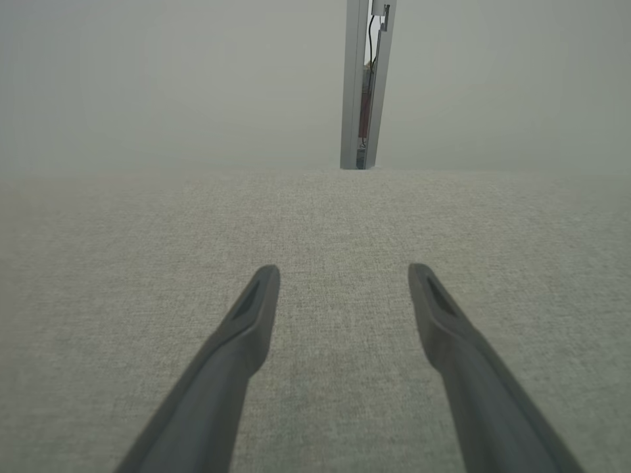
please estimate depth for the surface at (382,399)
Give it in cm. Just the number. 12.3
Straight-line distance, the surface at (40,157) to the surface at (175,66)? Give it in cm. Just the number. 29.4
camera to the metal post distance pls
Give it in cm. Just the number. Don't guess: give 'None' if it isn't shown. 53.7
